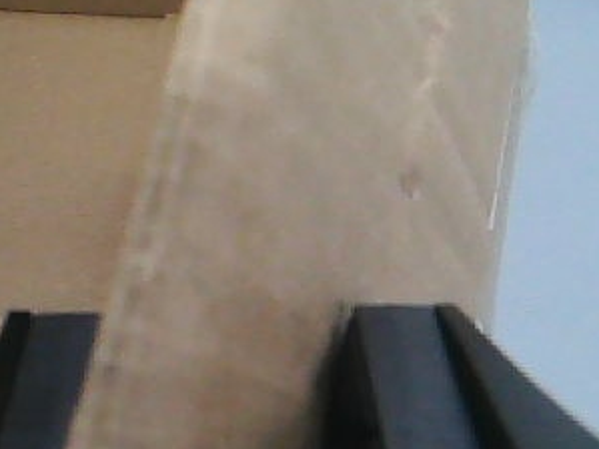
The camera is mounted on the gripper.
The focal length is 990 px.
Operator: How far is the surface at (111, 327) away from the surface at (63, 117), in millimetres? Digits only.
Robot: 302
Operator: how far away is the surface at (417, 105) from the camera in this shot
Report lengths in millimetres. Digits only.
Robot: 141
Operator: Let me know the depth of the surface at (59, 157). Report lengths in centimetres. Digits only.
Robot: 36.5
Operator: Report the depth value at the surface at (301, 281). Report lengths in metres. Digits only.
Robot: 0.102
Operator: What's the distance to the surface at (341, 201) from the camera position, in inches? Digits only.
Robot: 4.5
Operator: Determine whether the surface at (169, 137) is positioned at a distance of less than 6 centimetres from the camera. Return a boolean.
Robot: false
